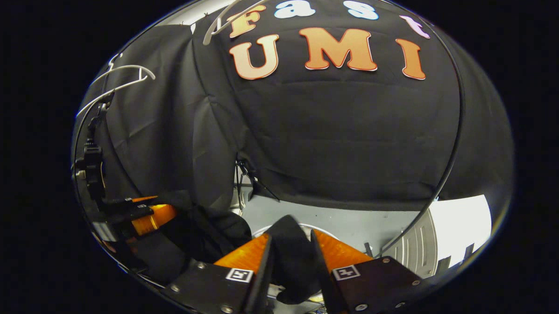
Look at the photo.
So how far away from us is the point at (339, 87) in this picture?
0.624 metres

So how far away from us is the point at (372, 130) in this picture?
0.666 metres

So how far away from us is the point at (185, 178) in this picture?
0.916 metres

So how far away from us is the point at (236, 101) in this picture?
0.893 metres

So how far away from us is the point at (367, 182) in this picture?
0.828 metres

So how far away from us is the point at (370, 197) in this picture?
0.879 metres

